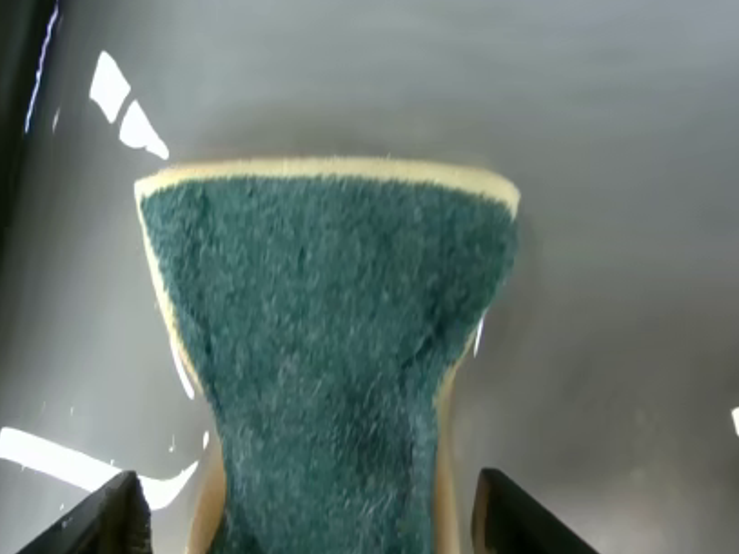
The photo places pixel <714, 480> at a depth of 0.12m.
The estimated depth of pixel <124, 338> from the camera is 0.11m.
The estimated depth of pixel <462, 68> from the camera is 0.10m.
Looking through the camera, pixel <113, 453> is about 0.11m away.
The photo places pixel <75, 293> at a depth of 0.10m.
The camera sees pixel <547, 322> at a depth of 0.11m.
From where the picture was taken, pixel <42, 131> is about 0.10m away.
